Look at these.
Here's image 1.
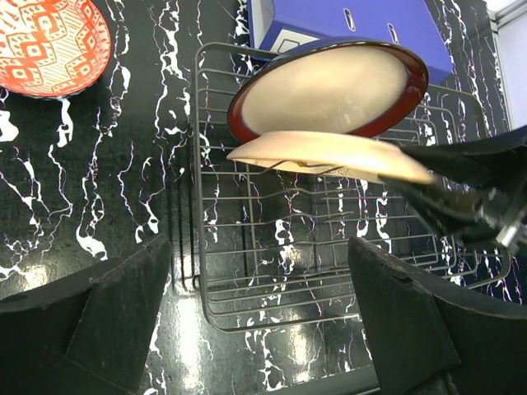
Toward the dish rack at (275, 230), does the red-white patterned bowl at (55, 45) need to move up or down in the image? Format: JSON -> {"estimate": "down"}
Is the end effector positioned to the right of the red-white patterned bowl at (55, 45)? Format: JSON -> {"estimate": true}
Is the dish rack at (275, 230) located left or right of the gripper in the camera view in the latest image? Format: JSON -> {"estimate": "right"}
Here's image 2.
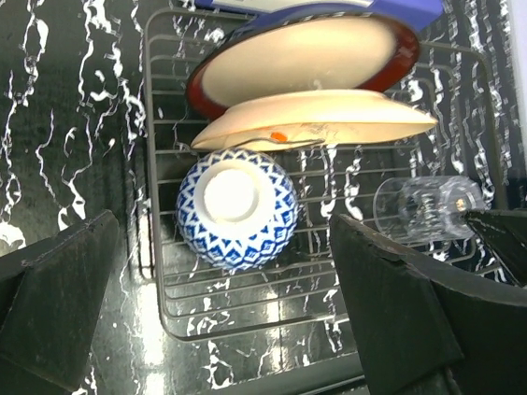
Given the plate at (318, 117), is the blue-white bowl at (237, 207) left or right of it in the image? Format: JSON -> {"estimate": "left"}
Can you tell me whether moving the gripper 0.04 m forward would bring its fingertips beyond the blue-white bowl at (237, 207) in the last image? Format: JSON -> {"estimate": false}
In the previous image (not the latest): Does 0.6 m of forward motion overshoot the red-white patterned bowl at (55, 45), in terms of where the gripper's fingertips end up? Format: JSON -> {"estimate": true}
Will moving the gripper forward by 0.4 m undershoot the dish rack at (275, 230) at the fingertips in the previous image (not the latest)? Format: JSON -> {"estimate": false}
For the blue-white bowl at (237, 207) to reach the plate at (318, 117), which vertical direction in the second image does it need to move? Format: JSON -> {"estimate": "up"}
